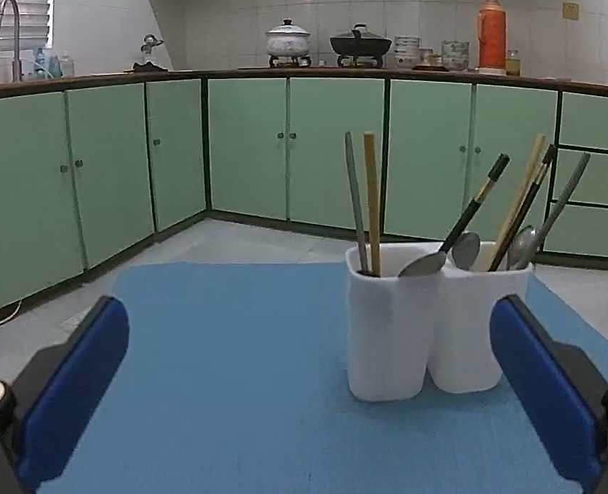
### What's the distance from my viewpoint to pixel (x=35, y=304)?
about 1.42 m

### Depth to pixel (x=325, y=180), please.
about 2.03 m

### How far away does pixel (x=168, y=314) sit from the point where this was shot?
about 0.50 m

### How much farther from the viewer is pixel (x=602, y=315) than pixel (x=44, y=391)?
about 1.27 m

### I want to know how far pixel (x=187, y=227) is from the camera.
about 2.25 m

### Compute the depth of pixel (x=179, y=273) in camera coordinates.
about 0.60 m

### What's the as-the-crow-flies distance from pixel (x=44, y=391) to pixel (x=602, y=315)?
about 1.73 m

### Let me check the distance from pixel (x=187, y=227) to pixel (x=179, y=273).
about 1.71 m

